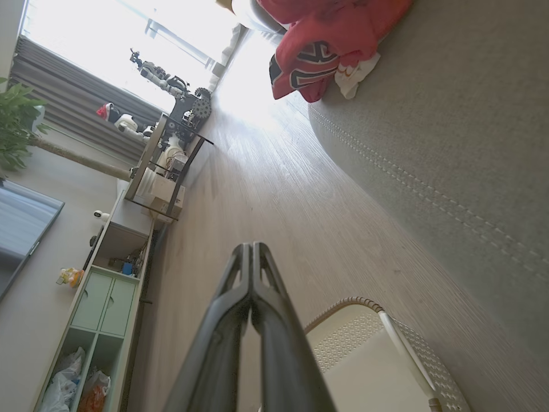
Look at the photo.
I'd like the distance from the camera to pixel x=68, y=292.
Its depth is about 1908 mm.
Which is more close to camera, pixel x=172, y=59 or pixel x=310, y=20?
pixel x=310, y=20
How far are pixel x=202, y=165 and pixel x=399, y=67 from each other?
Around 2301 mm, point to point.
